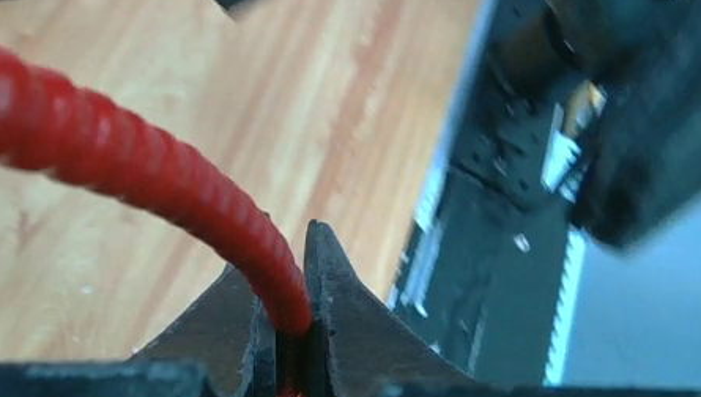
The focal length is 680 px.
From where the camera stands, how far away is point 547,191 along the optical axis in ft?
1.63

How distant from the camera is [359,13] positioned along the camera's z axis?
1.570 feet

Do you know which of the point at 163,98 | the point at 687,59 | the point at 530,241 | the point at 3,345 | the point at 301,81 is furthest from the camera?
the point at 530,241

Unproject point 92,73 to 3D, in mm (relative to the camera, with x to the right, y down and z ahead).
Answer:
(-150, -73, 381)

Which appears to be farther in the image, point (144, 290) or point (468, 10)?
point (468, 10)

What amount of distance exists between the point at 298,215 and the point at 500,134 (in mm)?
167

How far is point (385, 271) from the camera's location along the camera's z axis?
1.398 feet

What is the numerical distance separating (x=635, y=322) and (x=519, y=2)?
253 millimetres

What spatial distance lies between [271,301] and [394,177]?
36.7cm

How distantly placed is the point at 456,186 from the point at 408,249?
0.06m

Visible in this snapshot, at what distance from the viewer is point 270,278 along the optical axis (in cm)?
8.1

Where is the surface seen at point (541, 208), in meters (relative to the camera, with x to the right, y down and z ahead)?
(0.132, 0.006, 0.489)

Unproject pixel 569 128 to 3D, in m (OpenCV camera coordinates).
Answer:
(0.164, -0.054, 0.524)

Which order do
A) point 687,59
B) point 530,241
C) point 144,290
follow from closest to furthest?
point 687,59 → point 144,290 → point 530,241

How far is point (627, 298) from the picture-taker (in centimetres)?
50.3

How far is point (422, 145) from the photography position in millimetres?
467

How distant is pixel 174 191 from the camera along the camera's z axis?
6.1 centimetres

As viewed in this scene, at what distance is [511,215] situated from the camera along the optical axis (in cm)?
47.8

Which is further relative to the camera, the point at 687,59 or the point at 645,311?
the point at 645,311

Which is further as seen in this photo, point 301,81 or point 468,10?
point 468,10

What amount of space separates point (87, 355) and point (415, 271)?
200mm

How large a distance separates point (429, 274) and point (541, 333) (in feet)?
0.28

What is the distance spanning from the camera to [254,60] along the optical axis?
1.411 feet
